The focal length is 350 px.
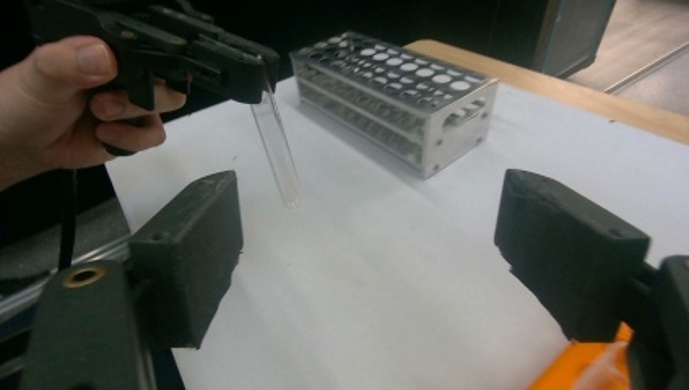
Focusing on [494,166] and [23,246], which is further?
[23,246]

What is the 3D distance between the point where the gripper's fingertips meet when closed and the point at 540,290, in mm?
50

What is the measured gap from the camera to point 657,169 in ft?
1.11

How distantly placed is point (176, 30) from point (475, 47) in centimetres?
144.1

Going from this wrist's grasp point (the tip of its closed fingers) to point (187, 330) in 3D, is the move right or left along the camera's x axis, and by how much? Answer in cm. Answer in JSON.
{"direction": "left", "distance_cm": 3.9}

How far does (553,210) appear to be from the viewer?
0.244 feet

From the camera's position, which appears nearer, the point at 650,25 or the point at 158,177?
the point at 158,177

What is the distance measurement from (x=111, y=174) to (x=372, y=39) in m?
0.37

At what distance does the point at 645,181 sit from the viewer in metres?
0.33

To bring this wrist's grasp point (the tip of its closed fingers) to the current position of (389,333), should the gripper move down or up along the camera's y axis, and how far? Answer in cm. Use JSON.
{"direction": "down", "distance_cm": 9.1}

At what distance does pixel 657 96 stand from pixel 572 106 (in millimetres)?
1800

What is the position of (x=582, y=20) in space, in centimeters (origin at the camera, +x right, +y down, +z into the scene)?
(105.7, -77.3, 155.3)

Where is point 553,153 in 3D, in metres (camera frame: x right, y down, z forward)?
(0.221, -0.043, 0.372)

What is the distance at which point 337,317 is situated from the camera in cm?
25.9

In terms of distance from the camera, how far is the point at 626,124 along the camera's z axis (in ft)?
1.41

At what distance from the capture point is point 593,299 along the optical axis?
68 millimetres

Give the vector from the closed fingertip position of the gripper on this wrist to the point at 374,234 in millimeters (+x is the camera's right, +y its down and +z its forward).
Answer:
(18, 29, 201)

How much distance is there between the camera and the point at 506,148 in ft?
1.27

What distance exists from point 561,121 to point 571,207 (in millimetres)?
410

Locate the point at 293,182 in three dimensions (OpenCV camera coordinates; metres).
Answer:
(-0.030, -0.007, 0.211)

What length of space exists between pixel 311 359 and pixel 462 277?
0.13 meters

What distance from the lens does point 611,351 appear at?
0.18 metres

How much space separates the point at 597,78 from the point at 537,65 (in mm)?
683

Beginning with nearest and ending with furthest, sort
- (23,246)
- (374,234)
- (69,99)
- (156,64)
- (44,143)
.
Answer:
(156,64), (69,99), (44,143), (374,234), (23,246)

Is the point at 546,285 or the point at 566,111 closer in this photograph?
the point at 546,285

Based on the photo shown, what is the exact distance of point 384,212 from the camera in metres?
0.33

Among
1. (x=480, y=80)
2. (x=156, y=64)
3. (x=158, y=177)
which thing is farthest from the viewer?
(x=158, y=177)
